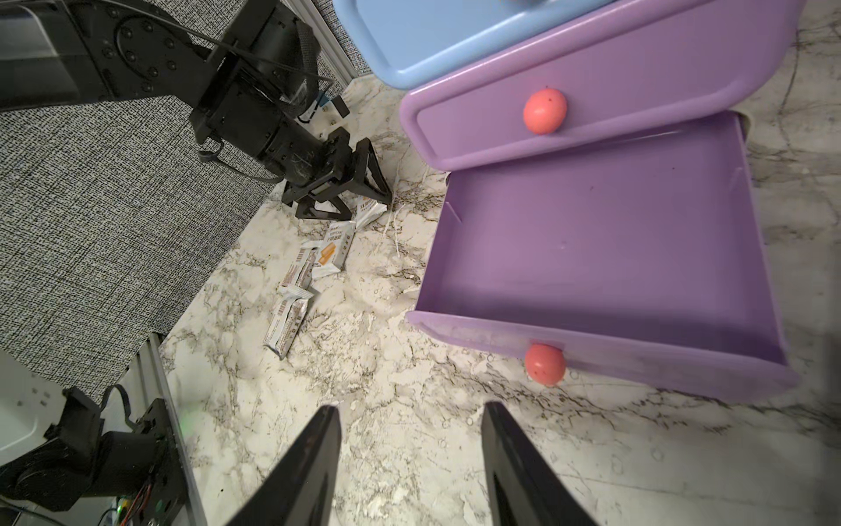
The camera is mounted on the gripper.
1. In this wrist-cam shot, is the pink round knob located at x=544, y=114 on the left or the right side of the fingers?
right
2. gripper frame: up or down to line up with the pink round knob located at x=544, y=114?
up
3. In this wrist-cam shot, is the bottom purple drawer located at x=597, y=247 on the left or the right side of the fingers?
right
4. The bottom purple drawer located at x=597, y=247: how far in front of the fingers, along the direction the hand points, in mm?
147
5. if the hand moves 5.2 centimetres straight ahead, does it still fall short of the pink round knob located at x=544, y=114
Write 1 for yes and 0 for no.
1
